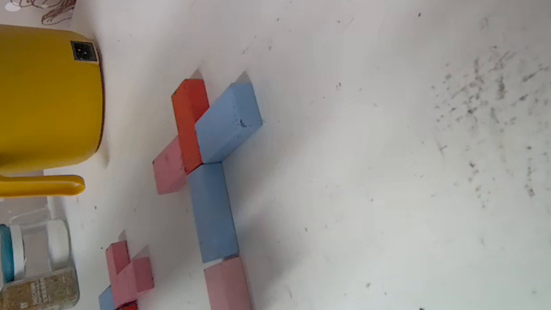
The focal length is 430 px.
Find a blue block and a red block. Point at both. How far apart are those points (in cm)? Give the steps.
Blue block: pixel (230, 119), depth ≈ 27.0 cm
Red block: pixel (191, 92), depth ≈ 31.7 cm
Offset in the image plane ≈ 4.4 cm
Depth offset = 31.7 − 27.0 = 4.7 cm
Distance = √(offset in the image plane² + depth offset²) = √(4.4² + 4.7²) = 6.4 cm
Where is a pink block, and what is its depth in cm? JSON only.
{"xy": [225, 275], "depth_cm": 28.5}
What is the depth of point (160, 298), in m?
0.41
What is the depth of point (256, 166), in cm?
27.8
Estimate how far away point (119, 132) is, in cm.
48.0
